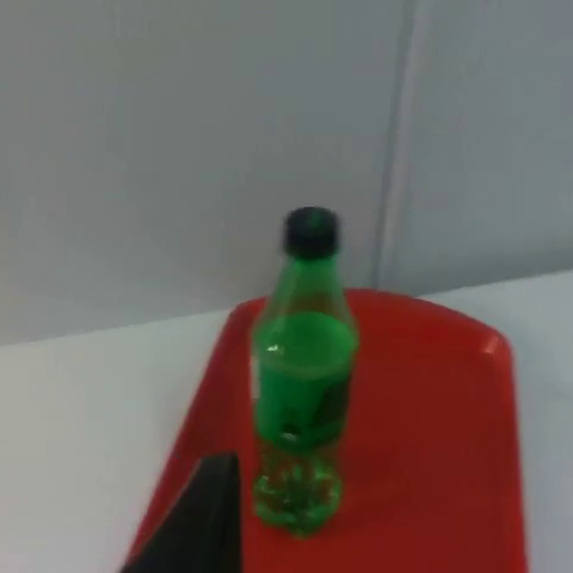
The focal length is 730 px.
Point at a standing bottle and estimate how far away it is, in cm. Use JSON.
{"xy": [303, 371], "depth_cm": 40.9}
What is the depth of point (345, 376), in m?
0.42
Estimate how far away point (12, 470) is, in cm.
55.5
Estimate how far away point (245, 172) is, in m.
0.63
